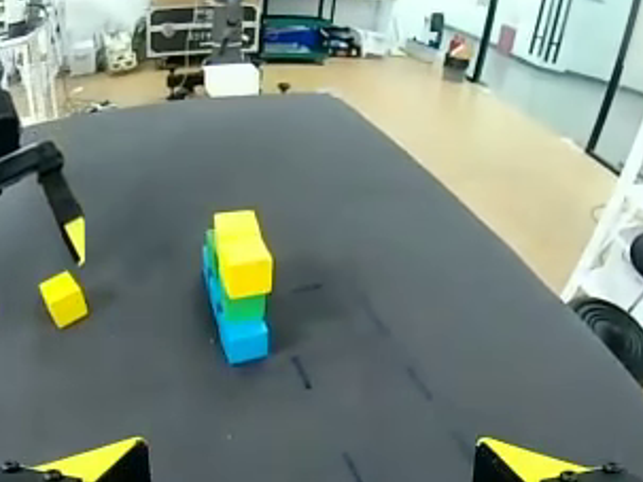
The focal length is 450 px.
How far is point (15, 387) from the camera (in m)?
0.283
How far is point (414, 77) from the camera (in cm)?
391.0
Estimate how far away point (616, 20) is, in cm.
256.1
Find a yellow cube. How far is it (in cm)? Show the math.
Pixel: (245, 260)
Endpoints: (242, 236), (249, 295)
Size in the image = √((249 - 242)² + (295 - 236)²) = 59 px
True size ≈ 4.1 cm
Distance from the camera = focal length · true size / size in the image = 450 · 4.1 / 59 = 31.3 cm
